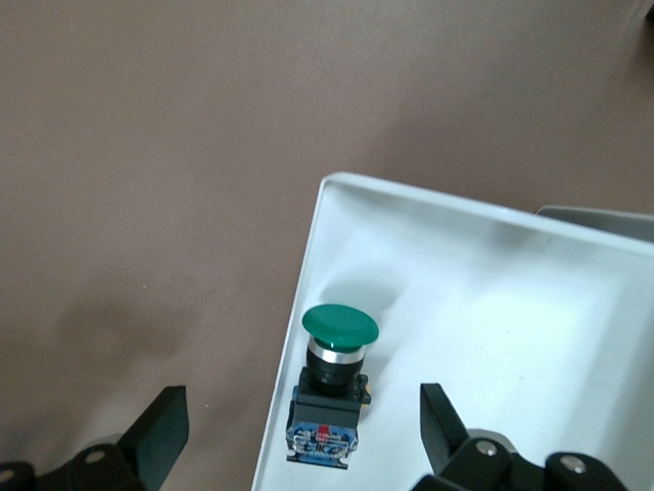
- What's nearer the camera in this picture, the button at x=332, y=384 or the surface at x=118, y=134?
= button at x=332, y=384
- Give the depth of the surface at x=616, y=286 relative to the camera. (in mm) Roughly is fine. Just the number.
= 207
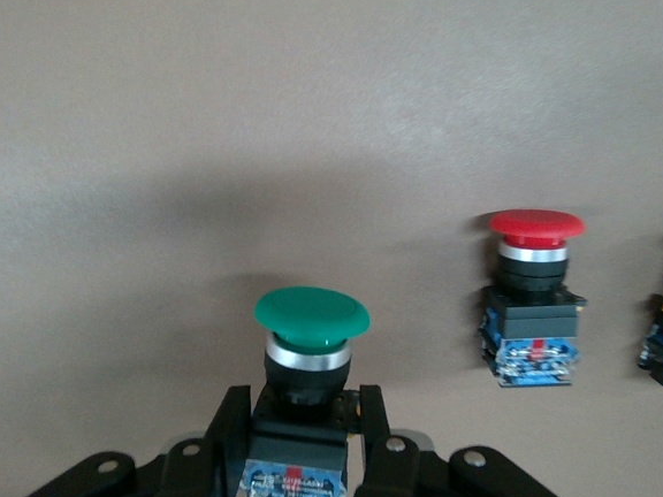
- What's nearer the camera in this picture, the surface at x=237, y=303 or the green-capped button at x=311, y=367?
= green-capped button at x=311, y=367
- Give the depth of the surface at x=117, y=92 relative to the camera. (in mm) Roughly is fine. Just the number.
= 202
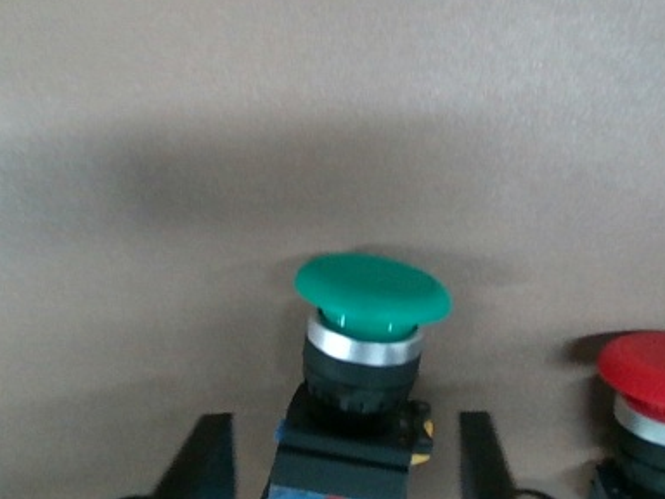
- Give the depth of the green-capped button at x=369, y=291 relative to the camera. (in mm) Roughly is fine. Just the number.
= 155
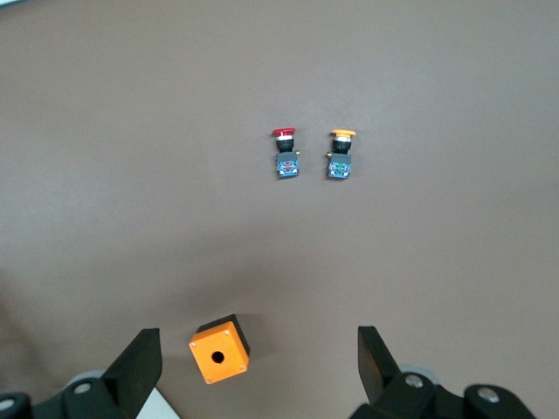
- Give the depth of the orange box at x=219, y=350 relative to the camera. (in mm) Roughly is fine. Just the number.
= 546
